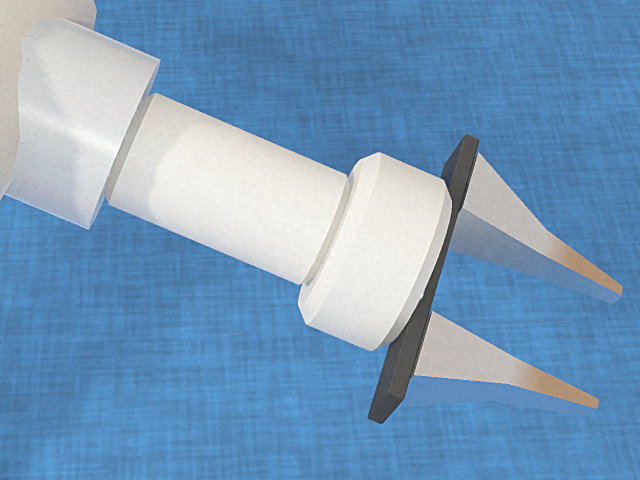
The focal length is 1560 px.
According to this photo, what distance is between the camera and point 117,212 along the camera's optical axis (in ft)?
3.447

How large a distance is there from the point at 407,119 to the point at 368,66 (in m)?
0.067

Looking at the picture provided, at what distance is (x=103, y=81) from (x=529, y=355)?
0.512 metres

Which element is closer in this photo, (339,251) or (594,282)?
(339,251)

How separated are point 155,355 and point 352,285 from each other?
0.453 metres

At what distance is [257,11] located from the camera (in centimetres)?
122.0

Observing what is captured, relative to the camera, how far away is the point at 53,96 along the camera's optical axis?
512 mm

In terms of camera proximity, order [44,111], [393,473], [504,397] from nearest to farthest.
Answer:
[44,111] < [504,397] < [393,473]

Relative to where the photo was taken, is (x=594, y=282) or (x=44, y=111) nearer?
(x=44, y=111)

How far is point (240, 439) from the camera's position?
0.915 m

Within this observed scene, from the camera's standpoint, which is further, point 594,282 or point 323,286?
point 594,282

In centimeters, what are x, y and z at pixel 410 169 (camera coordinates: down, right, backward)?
(-2.5, 3.2, -54.4)

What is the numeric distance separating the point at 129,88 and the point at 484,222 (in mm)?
137

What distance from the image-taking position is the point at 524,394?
0.542 m

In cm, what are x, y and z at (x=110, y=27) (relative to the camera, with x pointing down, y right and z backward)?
(-16.3, -16.1, -119.9)

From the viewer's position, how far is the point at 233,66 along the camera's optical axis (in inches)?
46.04

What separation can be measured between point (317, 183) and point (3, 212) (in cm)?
55.3

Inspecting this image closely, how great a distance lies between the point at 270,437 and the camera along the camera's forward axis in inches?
36.10

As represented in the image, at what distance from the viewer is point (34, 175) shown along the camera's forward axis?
51.9 cm

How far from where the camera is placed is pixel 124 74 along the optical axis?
0.522 metres

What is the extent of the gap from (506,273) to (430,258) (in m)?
0.503

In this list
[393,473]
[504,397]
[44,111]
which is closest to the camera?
[44,111]

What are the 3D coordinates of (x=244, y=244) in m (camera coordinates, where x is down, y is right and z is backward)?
(0.002, -0.026, -0.536)
